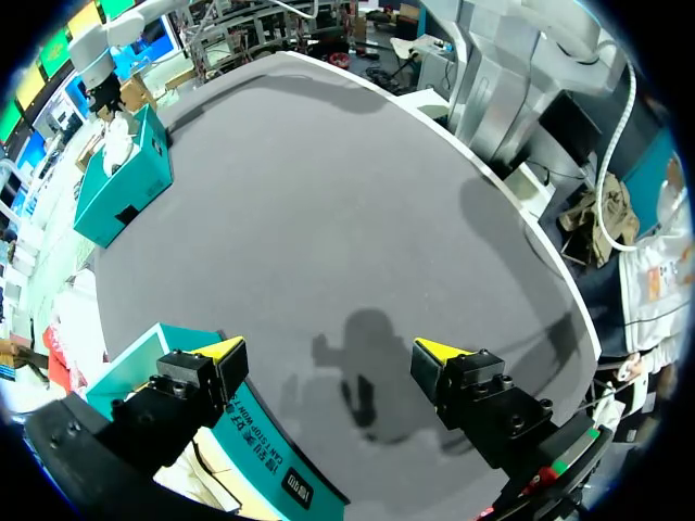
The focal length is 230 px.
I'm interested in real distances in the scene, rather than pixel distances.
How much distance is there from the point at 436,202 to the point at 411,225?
7.6 centimetres

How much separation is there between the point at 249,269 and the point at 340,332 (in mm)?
179

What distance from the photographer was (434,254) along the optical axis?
1.171 feet

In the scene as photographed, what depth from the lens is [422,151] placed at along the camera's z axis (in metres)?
0.440

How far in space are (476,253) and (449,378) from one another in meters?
0.346

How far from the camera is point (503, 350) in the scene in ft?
0.957

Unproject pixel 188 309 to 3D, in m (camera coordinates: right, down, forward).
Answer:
(-0.267, 0.092, 0.339)

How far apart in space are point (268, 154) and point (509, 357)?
62.2 cm

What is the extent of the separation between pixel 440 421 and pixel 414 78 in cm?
282.1

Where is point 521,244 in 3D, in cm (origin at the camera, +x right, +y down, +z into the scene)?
(37.1, -2.8, 35.5)

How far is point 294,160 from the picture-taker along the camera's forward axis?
17.30 inches

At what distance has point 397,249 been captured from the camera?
363mm

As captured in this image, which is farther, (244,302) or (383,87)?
(383,87)

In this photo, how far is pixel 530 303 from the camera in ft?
1.031

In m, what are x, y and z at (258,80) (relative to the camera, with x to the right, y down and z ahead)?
(-0.288, -0.644, 0.609)

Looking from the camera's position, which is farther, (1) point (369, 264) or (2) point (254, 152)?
(2) point (254, 152)

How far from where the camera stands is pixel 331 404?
0.932 ft

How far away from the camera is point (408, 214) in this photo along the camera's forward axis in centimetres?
38.4

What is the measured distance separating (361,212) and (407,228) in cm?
8.5

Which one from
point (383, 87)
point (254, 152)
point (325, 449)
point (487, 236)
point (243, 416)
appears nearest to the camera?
point (243, 416)

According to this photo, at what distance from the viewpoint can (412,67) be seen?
187.2 cm

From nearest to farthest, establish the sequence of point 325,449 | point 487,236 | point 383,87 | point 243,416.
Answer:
point 243,416
point 325,449
point 487,236
point 383,87
